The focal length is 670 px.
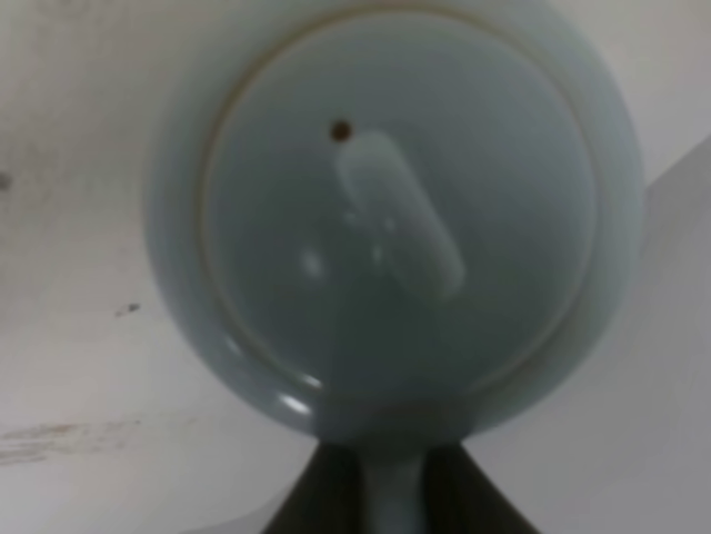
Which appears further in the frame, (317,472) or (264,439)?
(264,439)

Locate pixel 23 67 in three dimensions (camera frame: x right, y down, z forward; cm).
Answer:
(-8.7, -5.4, 17.9)

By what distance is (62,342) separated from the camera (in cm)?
29.5

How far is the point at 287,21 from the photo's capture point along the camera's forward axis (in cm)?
20.3

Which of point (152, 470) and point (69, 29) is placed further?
point (152, 470)

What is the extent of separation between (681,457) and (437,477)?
1.175ft

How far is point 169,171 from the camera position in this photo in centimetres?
22.5

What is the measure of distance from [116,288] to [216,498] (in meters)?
0.37

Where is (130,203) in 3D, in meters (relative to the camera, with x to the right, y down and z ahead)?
(-0.079, -0.024, 0.238)

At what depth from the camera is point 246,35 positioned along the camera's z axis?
0.20 metres

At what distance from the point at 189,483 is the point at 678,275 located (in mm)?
380

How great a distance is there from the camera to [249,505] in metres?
0.65

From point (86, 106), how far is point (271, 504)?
523 millimetres

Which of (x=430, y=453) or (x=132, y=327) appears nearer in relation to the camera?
(x=430, y=453)

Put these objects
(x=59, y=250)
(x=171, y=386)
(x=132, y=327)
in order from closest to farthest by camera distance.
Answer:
1. (x=59, y=250)
2. (x=132, y=327)
3. (x=171, y=386)

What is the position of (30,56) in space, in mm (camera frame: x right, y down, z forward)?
(-85, -56, 177)

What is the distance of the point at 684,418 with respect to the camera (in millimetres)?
395

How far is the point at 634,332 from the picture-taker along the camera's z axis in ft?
1.30

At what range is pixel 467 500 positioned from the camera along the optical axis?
91mm

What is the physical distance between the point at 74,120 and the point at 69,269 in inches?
2.97

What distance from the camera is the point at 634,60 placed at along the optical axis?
28.3 centimetres

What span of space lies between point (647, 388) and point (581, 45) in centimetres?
22.6

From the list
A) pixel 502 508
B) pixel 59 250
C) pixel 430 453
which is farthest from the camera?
pixel 59 250
